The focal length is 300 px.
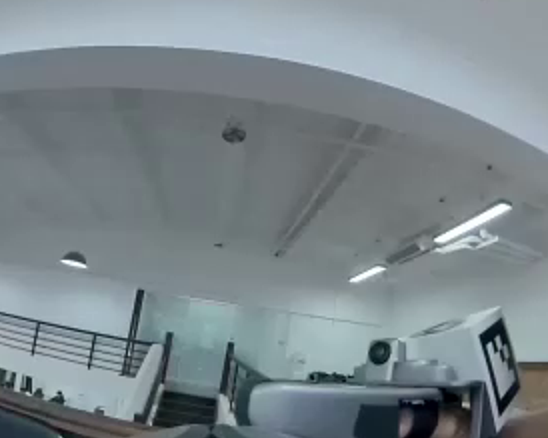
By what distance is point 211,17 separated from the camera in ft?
3.525

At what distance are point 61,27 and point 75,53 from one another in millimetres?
192

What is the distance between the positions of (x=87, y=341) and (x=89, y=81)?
671.6 cm

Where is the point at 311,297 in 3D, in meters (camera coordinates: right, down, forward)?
(0.957, 1.907, 7.434)

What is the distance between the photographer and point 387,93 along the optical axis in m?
1.171

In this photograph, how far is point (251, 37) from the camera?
3.525ft

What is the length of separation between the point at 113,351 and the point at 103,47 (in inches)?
267.66

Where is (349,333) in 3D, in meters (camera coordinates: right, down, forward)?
(1.979, 2.805, 7.358)

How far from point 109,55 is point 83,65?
0.131m

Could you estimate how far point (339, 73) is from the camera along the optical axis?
1.111 metres

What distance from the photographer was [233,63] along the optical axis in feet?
3.535

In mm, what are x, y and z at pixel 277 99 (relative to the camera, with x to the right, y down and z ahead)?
(21, -483, 1232)

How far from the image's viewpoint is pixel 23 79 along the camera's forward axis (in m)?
1.007

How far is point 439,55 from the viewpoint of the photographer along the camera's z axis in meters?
1.253

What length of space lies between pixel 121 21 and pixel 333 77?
81.8cm

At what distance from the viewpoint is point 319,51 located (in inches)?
43.85

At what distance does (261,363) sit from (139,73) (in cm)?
683.0

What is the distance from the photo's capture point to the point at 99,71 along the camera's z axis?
1049mm
